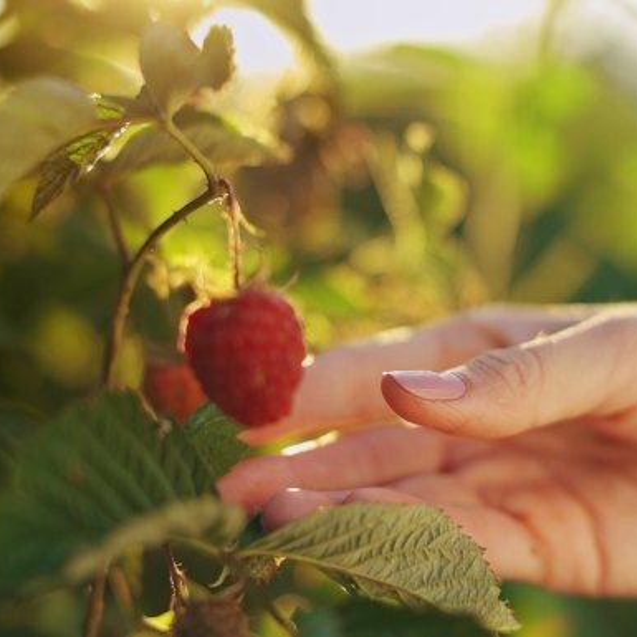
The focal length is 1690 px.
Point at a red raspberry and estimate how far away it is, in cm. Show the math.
Pixel: (247, 354)
Edges: (232, 298), (265, 424)
Apparent size = √((265 − 232)² + (424 − 298)²) = 130 px
Physical size ≈ 2.5 cm
Depth = focal length × physical size / apparent size = 1690 × 2.5 / 130 = 32.5 cm
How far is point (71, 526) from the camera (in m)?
0.242
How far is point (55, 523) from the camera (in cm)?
24.2
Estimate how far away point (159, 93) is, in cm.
27.1
